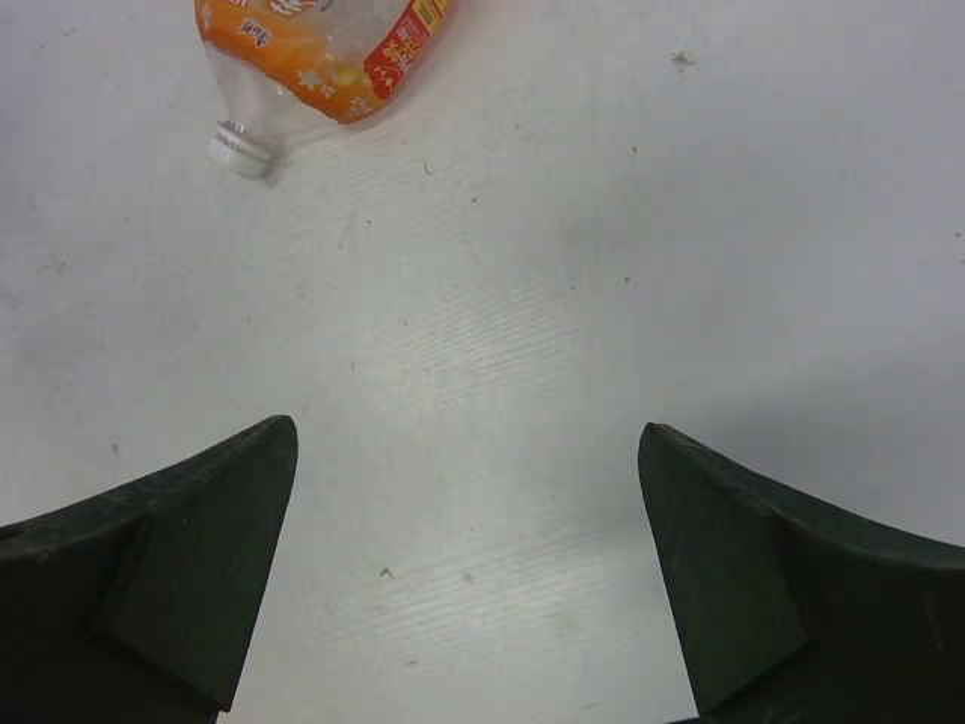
Along the direction of approach, how far does the white cap lie ahead of the tips? Report lengths in centimetres. Just the number.
Answer:
21.0
Along the direction of approach, how far does the orange label at [279, 36] lie ahead of the tips? Report lengths in centimetres. Just the number.
Answer:
22.1
The gripper must shift which way to line up with the orange label at [279, 36], left or right?
Answer:
left
Which direction and how far sideways to align the fingertips with the white cap? Report lengths in centimetres. Just the number. Count right as positive.
Answer:
-12.9
